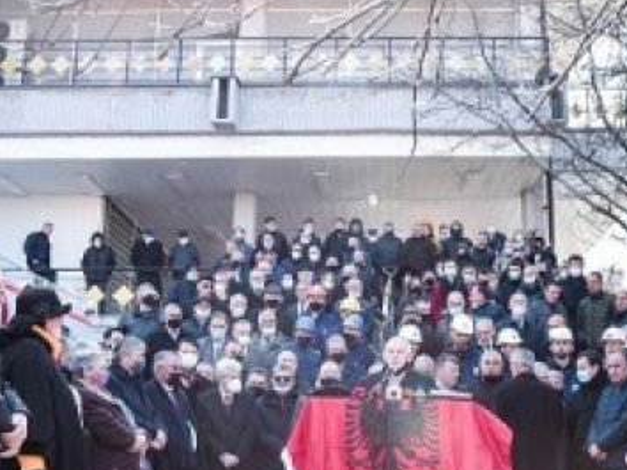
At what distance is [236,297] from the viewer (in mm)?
13685

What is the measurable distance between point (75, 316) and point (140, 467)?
7463 mm

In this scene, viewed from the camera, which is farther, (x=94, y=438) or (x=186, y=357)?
(x=186, y=357)

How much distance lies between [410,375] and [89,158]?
13.2 m

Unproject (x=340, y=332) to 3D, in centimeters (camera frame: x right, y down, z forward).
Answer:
(35, 120, 1191)

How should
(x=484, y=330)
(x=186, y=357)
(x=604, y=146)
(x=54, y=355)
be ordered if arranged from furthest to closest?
(x=604, y=146) > (x=484, y=330) > (x=186, y=357) > (x=54, y=355)

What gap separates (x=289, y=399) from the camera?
29.8 ft

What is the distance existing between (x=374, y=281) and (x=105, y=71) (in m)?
8.18

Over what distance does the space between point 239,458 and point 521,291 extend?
6800mm

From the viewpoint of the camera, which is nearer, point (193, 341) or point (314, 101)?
point (193, 341)

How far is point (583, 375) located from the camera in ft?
29.7

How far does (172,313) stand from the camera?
12.3m

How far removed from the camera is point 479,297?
13.5 m

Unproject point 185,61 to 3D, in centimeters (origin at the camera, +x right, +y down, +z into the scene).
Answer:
(-259, -353, 2039)

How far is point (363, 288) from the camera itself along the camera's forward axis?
50.0ft

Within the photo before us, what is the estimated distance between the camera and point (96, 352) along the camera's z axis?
28.0 ft

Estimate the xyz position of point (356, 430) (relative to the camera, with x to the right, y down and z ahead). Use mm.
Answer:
(279, 1240, 6112)

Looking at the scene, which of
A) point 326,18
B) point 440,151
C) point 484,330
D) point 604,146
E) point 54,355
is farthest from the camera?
point 440,151

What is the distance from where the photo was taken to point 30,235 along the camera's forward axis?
1949 centimetres

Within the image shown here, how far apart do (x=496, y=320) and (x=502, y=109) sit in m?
3.96

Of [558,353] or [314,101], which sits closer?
[558,353]

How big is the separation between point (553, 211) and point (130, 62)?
9.06 meters

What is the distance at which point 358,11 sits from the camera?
2739mm
